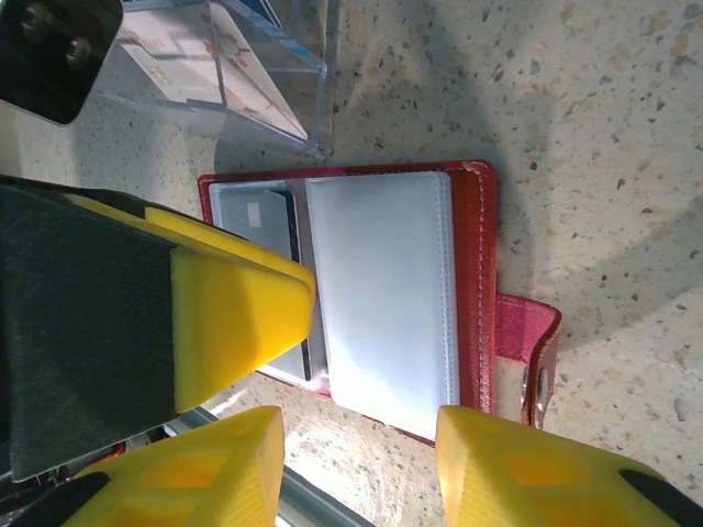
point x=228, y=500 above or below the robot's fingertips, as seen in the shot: below
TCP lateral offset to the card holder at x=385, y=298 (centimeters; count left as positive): -1
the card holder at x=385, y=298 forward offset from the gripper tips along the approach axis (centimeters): 6
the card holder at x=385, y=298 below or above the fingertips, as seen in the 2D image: above
